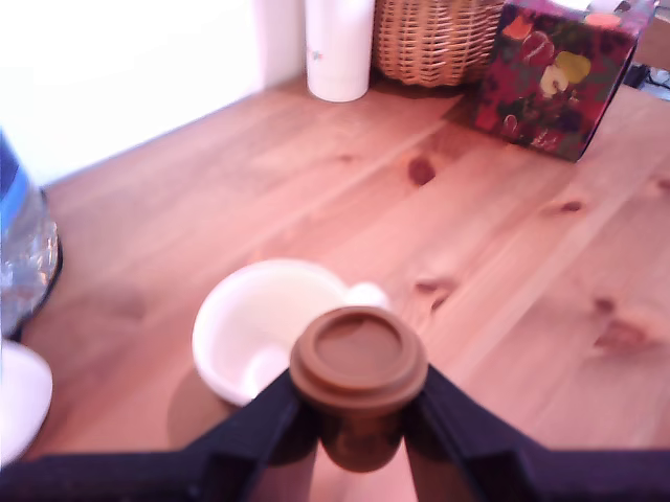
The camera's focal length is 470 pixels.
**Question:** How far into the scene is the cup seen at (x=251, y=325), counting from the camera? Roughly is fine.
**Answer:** 28 cm

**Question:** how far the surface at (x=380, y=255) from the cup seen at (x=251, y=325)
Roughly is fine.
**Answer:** 13 cm

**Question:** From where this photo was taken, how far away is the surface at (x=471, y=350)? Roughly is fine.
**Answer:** 32 cm

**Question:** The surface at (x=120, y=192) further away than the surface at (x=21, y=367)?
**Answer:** Yep

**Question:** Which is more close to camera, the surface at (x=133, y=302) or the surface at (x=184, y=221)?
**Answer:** The surface at (x=133, y=302)

